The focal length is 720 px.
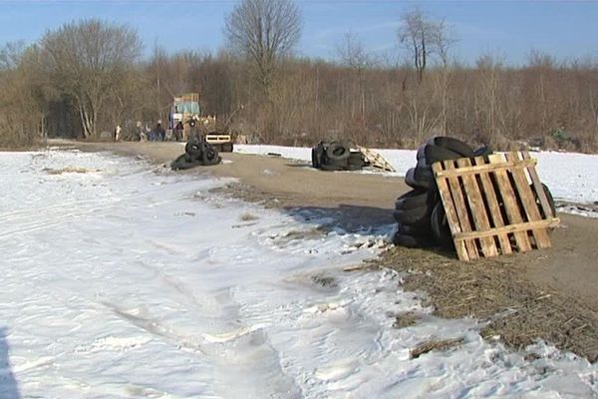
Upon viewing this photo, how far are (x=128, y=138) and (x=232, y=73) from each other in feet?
46.1

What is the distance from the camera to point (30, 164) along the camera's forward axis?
33219mm

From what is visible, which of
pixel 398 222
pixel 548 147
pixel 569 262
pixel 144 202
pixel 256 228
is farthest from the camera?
pixel 548 147

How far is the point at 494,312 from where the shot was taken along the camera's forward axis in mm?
6184

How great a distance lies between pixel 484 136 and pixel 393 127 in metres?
6.32

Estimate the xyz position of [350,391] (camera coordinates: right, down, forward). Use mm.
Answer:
(358, 1338, 5035)

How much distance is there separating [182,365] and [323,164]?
680 inches

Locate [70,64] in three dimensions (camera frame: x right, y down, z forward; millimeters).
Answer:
(-21621, -12766, 68250)

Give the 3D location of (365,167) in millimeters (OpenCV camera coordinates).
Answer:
(2100, -1026, 22875)

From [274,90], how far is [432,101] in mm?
14572

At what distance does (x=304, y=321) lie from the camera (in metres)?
6.73

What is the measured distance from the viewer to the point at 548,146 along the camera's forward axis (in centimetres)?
3581

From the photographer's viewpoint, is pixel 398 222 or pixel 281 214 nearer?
pixel 398 222

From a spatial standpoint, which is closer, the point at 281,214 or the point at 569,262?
the point at 569,262

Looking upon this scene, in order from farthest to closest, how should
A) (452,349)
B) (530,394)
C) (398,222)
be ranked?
1. (398,222)
2. (452,349)
3. (530,394)

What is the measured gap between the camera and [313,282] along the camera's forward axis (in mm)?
8062

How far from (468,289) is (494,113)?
3619 centimetres

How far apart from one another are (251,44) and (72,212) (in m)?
56.9

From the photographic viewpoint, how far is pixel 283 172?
22.4 metres

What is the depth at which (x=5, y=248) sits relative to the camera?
11.1m

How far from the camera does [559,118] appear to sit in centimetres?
4159

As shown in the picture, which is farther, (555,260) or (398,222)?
(398,222)

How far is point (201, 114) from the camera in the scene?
7044 centimetres
